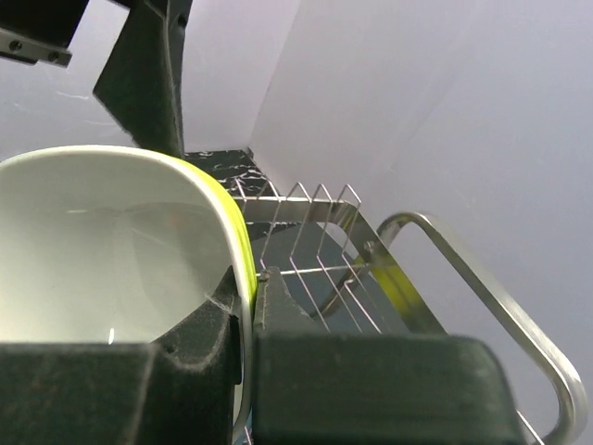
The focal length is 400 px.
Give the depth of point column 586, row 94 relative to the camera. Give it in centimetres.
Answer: 58.7 cm
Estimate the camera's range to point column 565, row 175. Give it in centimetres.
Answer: 61.6 cm
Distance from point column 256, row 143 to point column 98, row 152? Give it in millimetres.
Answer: 1017 mm
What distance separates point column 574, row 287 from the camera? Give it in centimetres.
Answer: 62.2 cm
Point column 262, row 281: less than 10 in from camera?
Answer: Yes
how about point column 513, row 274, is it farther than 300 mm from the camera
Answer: Yes
